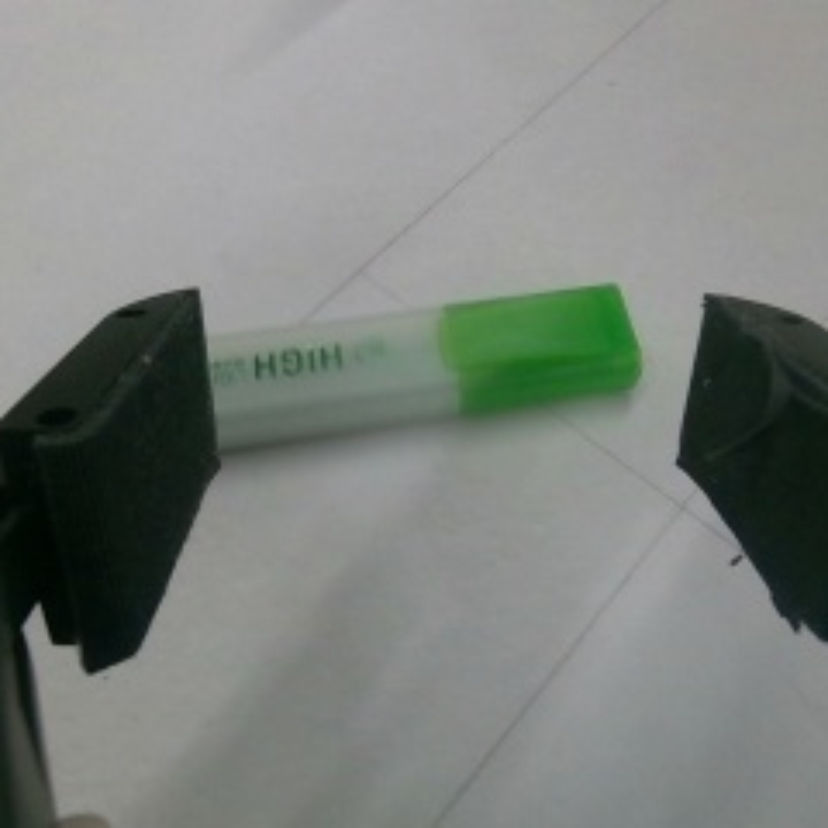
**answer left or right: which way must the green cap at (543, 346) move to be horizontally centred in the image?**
Left.

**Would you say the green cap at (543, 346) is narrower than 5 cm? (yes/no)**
Yes.

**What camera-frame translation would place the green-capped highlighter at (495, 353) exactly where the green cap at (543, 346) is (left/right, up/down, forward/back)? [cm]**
1.0 cm to the right, 0.2 cm up, 0.0 cm forward.

